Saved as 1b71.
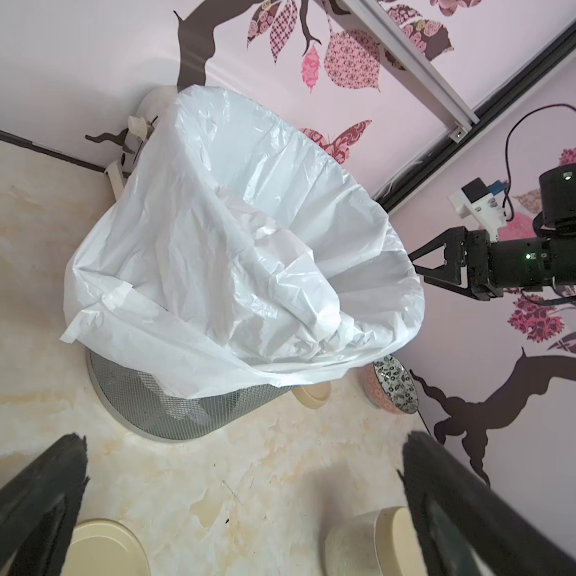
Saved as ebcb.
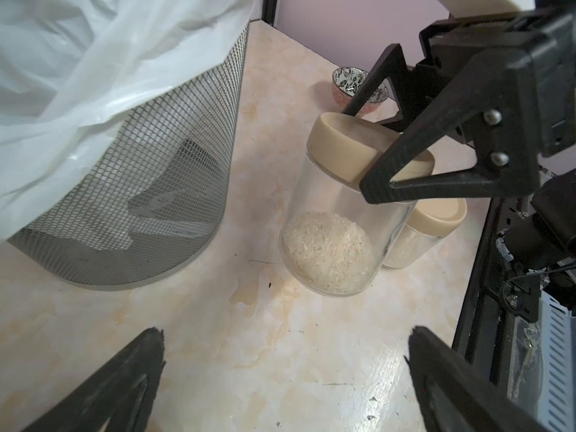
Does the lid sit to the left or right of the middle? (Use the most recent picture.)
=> right
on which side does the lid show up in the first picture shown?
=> left
